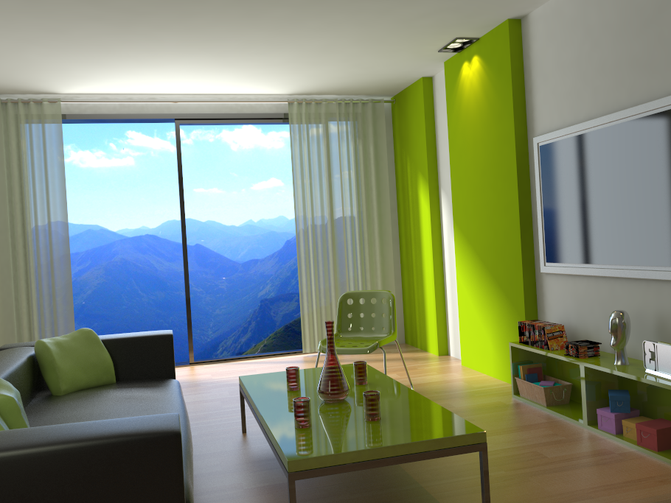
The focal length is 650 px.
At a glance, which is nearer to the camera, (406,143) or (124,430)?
(124,430)

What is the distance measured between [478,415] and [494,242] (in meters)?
1.44

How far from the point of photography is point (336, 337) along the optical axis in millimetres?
4829

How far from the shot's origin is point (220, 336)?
1266 centimetres

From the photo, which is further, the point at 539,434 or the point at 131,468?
the point at 539,434

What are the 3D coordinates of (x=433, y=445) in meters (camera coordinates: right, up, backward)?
(0.39, -0.76, -2.56)

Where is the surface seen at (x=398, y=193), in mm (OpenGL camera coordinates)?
(670, 619, -6928)

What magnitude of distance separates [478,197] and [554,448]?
2.29 m

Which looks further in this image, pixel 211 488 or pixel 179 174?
pixel 179 174

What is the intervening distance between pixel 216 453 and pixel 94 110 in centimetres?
391

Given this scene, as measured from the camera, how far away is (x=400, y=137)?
678cm

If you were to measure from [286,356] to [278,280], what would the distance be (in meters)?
6.19

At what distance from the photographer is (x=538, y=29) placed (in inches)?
173

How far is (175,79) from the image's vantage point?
5712 millimetres

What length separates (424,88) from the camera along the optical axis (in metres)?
6.11

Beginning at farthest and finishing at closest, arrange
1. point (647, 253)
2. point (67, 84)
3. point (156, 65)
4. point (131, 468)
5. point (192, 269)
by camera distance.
point (192, 269)
point (67, 84)
point (156, 65)
point (647, 253)
point (131, 468)

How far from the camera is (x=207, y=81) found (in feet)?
19.2

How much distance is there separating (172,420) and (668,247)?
2621 mm

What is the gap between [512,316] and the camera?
4.76 meters

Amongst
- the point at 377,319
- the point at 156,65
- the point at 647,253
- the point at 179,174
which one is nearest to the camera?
the point at 647,253

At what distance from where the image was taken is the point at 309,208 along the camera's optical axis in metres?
6.61

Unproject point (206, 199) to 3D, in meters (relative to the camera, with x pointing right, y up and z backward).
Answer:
(-2.47, 0.99, -12.59)

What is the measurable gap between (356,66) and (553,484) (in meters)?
3.86
